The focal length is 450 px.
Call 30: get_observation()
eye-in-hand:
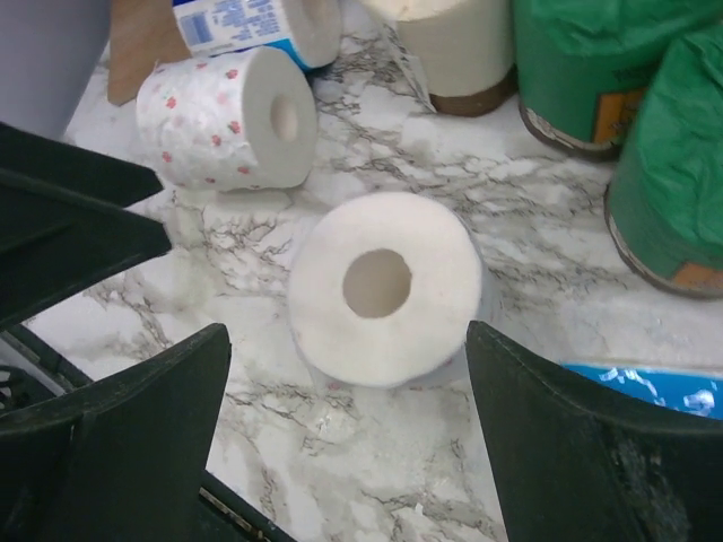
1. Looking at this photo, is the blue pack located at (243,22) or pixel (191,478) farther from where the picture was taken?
The blue pack located at (243,22) is the farther one.
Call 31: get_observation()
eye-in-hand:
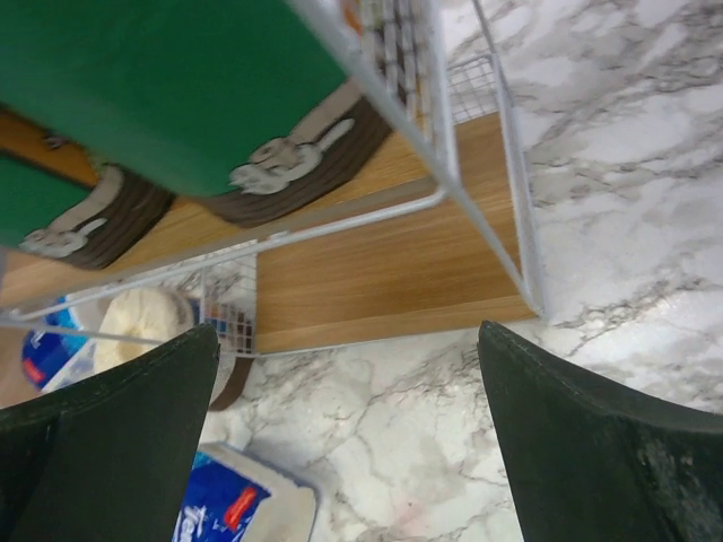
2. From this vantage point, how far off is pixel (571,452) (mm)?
Looks like 81 mm.
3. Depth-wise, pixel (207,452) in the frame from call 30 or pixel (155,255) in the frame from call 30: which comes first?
Pixel (207,452) in the frame from call 30 sits closer.
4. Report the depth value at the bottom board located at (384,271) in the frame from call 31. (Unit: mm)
Around 422 mm.
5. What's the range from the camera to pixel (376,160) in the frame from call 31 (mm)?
152 mm, roughly.
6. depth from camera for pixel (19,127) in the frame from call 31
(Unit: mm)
155 mm, roughly.
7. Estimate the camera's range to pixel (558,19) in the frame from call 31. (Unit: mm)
That's 405 mm.
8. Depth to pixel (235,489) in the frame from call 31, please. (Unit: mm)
355 mm.
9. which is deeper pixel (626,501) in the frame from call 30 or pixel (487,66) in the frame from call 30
Pixel (487,66) in the frame from call 30 is farther.
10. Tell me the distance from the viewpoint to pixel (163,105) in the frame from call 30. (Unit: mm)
356 mm from the camera.
